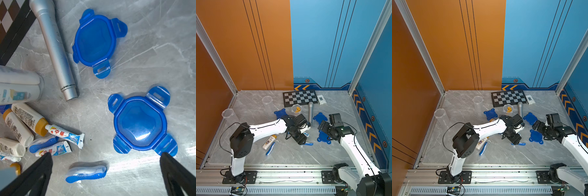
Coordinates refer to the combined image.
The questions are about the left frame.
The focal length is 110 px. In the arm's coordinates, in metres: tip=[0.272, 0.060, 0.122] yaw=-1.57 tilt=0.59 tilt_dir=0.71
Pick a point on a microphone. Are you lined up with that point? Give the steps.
Microphone: pixel (56, 49)
Going straight down, the gripper lands at: (130, 125)
Gap right in the image ~ -0.145 m
Gap up in the image ~ 0.134 m
Image right, in the arm's axes = (cos(yaw), sin(yaw)) = (cos(-1.57), sin(-1.57)) = (0.001, -1.000)
Image up, in the arm's axes = (-sin(yaw), cos(yaw)) = (1.000, 0.001)
Move = gap right * image right + gap up * image up = -0.145 * (0.001, -1.000) + 0.134 * (1.000, 0.001) = (0.134, 0.145) m
New position = tip + move = (0.272, 0.060) + (0.134, 0.145) = (0.406, 0.205) m
Length of the move = sqrt(0.134**2 + 0.145**2) = 0.197 m
Lined up (within 0.02 m)? 0.197 >= 0.02, so no
